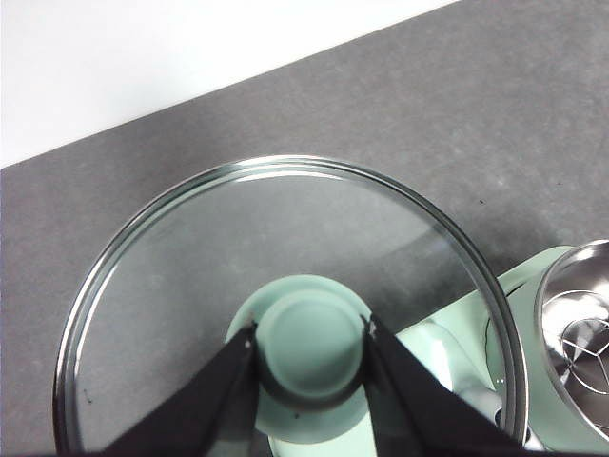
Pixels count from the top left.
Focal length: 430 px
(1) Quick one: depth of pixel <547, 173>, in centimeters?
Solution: 52.7cm
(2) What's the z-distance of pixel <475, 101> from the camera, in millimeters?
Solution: 570mm
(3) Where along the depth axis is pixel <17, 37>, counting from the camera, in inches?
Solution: 14.7in
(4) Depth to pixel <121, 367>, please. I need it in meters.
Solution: 0.406m
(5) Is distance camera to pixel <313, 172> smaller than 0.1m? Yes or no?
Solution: no
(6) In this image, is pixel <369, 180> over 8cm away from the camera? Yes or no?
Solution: yes
